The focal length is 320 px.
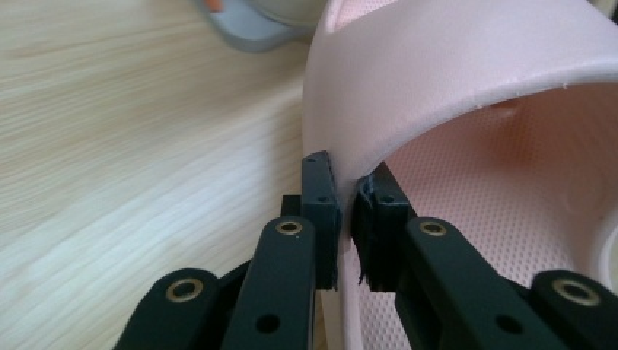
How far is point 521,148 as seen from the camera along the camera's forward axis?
0.626ft

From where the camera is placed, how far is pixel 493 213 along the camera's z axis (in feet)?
0.606

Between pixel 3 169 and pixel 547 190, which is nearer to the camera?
pixel 3 169

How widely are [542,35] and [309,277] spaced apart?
85mm

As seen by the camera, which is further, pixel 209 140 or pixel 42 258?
pixel 209 140

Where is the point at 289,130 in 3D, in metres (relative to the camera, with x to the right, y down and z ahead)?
(-0.013, -0.028, 0.202)

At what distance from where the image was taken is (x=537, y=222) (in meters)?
0.178

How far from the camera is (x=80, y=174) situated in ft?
0.522

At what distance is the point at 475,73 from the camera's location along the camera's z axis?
81 millimetres

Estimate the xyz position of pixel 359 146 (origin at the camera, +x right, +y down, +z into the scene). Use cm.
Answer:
(1.4, -0.8, 9.2)

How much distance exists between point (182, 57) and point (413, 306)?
0.631 ft

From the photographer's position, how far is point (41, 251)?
14.4 cm

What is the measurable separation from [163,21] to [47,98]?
8.2 centimetres

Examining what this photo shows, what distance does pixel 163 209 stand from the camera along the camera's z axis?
0.541ft

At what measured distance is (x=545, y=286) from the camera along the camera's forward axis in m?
0.060

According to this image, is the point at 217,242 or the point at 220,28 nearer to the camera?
the point at 217,242

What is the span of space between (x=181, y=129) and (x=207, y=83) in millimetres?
35

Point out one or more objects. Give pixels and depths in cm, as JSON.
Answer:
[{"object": "pink slipper", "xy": [452, 72], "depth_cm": 8.3}]
